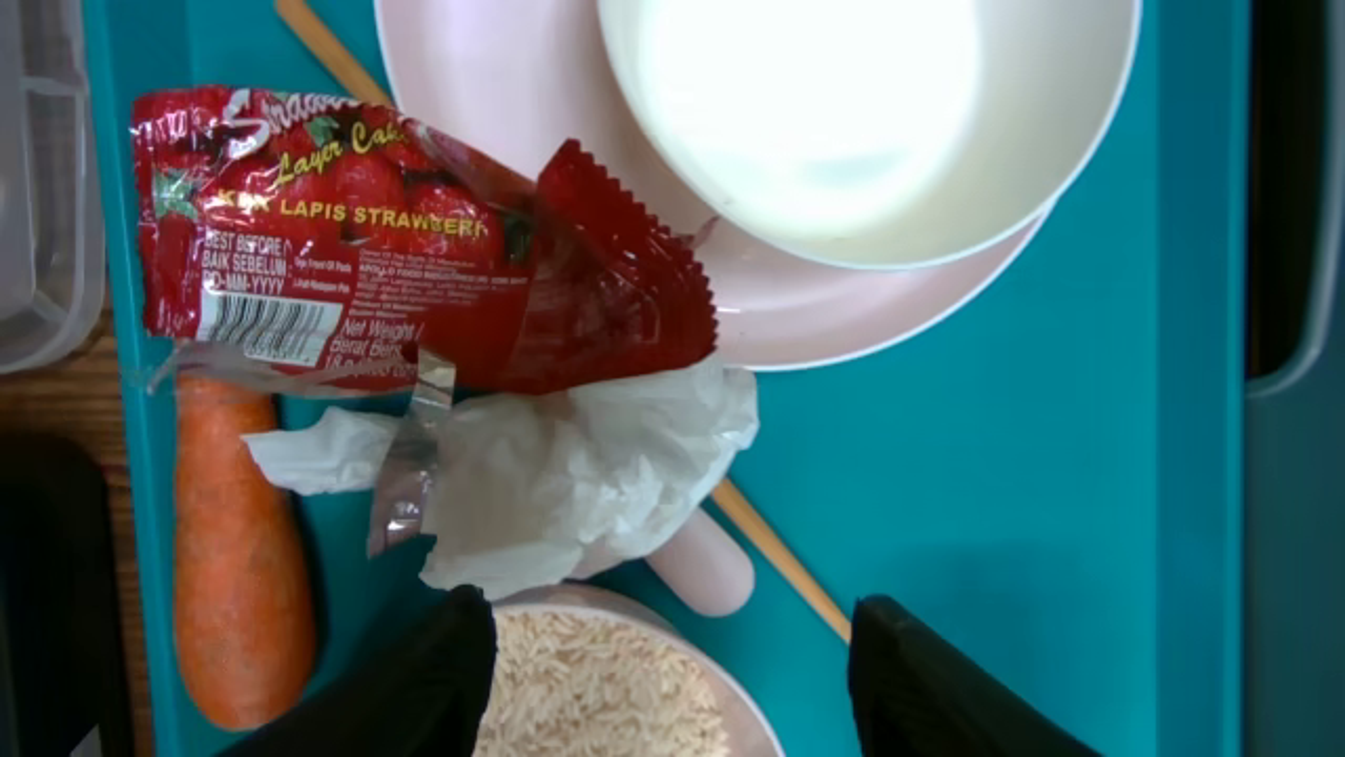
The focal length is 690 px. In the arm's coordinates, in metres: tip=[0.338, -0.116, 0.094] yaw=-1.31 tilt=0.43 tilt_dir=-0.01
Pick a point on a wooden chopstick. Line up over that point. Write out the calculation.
Wooden chopstick: pixel (730, 501)
Spot straight below the gripper: (640, 528)
Error right in the picture ≈ 0.029 m
Error up in the picture ≈ -0.004 m
Picture right, in the arm's axes = (cos(yaw), sin(yaw)) = (cos(-1.31), sin(-1.31)) = (0.258, -0.966)
Picture up, in the arm's axes = (-sin(yaw), cos(yaw)) = (0.966, 0.258)
Move = error right × picture right + error up × picture up = 0.029 × (0.258, -0.966) + (-0.004) × (0.966, 0.258) = (0.004, -0.029) m
Goal = tip + move = (0.338, -0.116) + (0.004, -0.029) = (0.342, -0.145) m
Distance to move = √(0.004² + (-0.029)²) = 0.029 m
Lined up before moving (within 0.02 m)? 0.029 ≥ 0.02, so no
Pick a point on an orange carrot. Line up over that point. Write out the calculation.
Orange carrot: pixel (244, 633)
Spot straight below the gripper: (640, 528)
Error right in the picture ≈ -0.091 m
Error up in the picture ≈ -0.030 m
Picture right, in the arm's axes = (cos(yaw), sin(yaw)) = (cos(-1.31), sin(-1.31)) = (0.258, -0.966)
Picture up, in the arm's axes = (-sin(yaw), cos(yaw)) = (0.966, 0.258)
Move = error right × picture right + error up × picture up = -0.091 × (0.258, -0.966) + (-0.030) × (0.966, 0.258) = (-0.052, 0.080) m
Goal = tip + move = (0.338, -0.116) + (-0.052, 0.080) = (0.286, -0.036) m
Distance to move = √((-0.052)² + 0.080²) = 0.095 m
Lined up before moving (within 0.02 m)? 0.095 ≥ 0.02, so no
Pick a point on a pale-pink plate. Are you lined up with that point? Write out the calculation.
Pale-pink plate: pixel (497, 64)
Spot straight below the gripper: (640, 528)
Error right in the picture ≈ -0.035 m
Error up in the picture ≈ 0.111 m
Picture right, in the arm's axes = (cos(yaw), sin(yaw)) = (cos(-1.31), sin(-1.31)) = (0.258, -0.966)
Picture up, in the arm's axes = (-sin(yaw), cos(yaw)) = (0.966, 0.258)
Move = error right × picture right + error up × picture up = -0.035 × (0.258, -0.966) + 0.111 × (0.966, 0.258) = (0.098, 0.062) m
Goal = tip + move = (0.338, -0.116) + (0.098, 0.062) = (0.436, -0.054) m
Distance to move = √(0.098² + 0.062²) = 0.116 m
Lined up (within 0.02 m)? 0.116 ≥ 0.02, so no
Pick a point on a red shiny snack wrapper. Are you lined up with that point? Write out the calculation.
Red shiny snack wrapper: pixel (352, 244)
Spot straight below the gripper: (640, 528)
Error right in the picture ≈ -0.066 m
Error up in the picture ≈ 0.062 m
Picture right, in the arm's axes = (cos(yaw), sin(yaw)) = (cos(-1.31), sin(-1.31)) = (0.258, -0.966)
Picture up, in the arm's axes = (-sin(yaw), cos(yaw)) = (0.966, 0.258)
Move = error right × picture right + error up × picture up = -0.066 × (0.258, -0.966) + 0.062 × (0.966, 0.258) = (0.043, 0.080) m
Goal = tip + move = (0.338, -0.116) + (0.043, 0.080) = (0.381, -0.036) m
Distance to move = √(0.043² + 0.080²) = 0.091 m
Lined up (within 0.02 m)? 0.091 ≥ 0.02, so no
